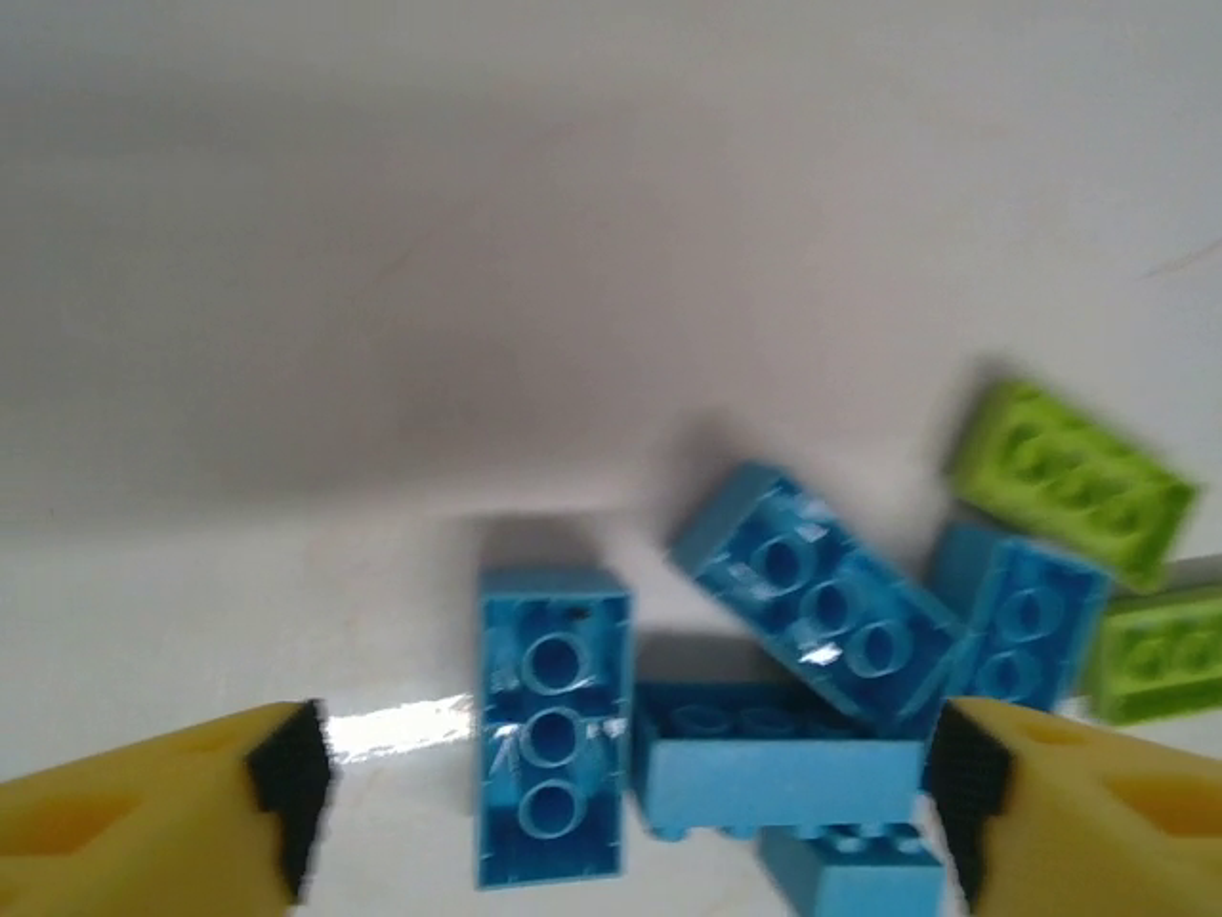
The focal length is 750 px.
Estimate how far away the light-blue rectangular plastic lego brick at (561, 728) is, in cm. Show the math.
Actual size ≈ 3.1 cm
Endpoints: (480, 727), (627, 729)
Size in the image = √((627 - 480)² + (729 - 727)²) = 147 px
Distance from the camera = focal length · actual size / size in the image = 750 · 3.1 / 147 = 15.8 cm
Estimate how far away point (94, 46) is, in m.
0.146
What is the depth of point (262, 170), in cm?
15.4
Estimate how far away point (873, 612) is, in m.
0.170
